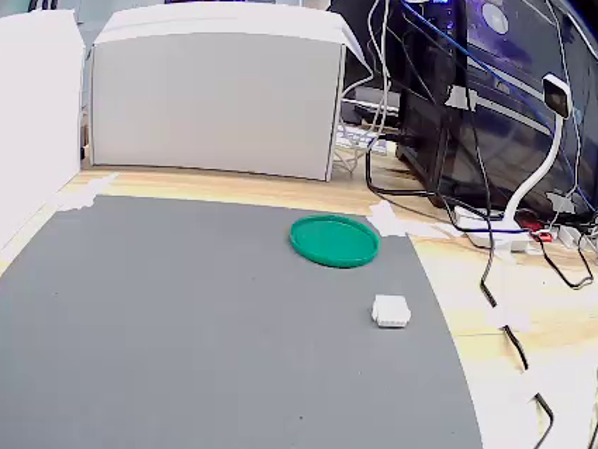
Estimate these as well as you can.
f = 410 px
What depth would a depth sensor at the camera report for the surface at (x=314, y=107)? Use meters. 0.480 m.
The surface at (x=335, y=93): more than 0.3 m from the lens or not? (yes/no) Yes.
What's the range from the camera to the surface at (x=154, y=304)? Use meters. 0.274 m.
